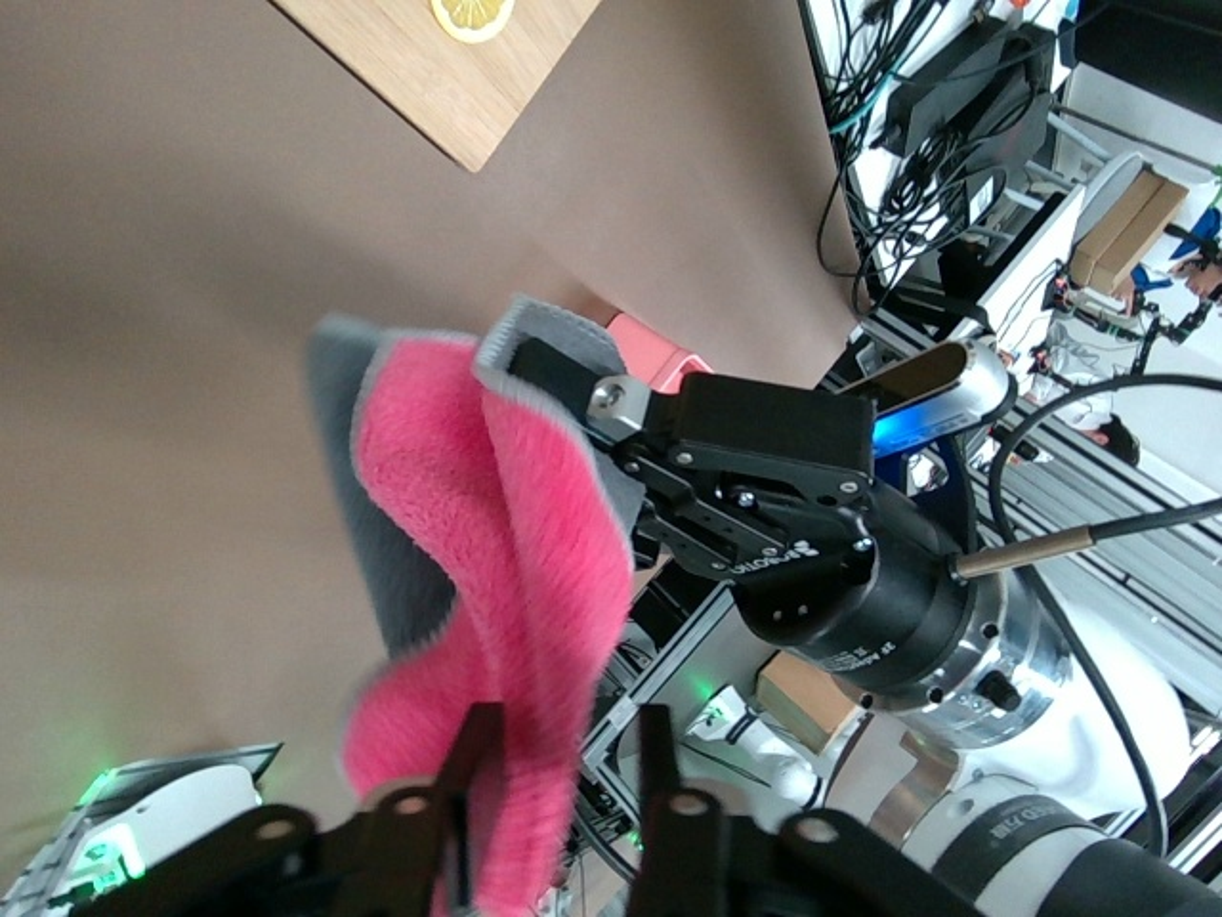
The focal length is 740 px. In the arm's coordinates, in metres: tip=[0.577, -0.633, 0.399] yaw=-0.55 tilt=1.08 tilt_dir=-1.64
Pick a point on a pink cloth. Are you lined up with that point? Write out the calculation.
Pink cloth: at (476, 556)
Spot straight below the gripper: (505, 667)
Offset right in the image ≈ 0.010 m, after correcting for the viewing angle (in raw pixels, the point is left of the landing spot)
Offset up in the image ≈ 0.008 m
Image right, in the arm's axes = (cos(yaw), sin(yaw)) = (cos(-0.55), sin(-0.55)) = (0.853, -0.523)
Image up, in the arm's axes = (-sin(yaw), cos(yaw)) = (0.523, 0.853)
Move = offset right · image right + offset up · image up = 0.010 · (0.853, -0.523) + 0.008 · (0.523, 0.853) = (0.013, 0.002) m
New position = tip + move = (0.577, -0.633) + (0.013, 0.002) = (0.590, -0.631) m
Distance to move = √(0.013² + 0.002²) = 0.013 m
Lined up (within 0.02 m)? 0.013 < 0.02, so yes
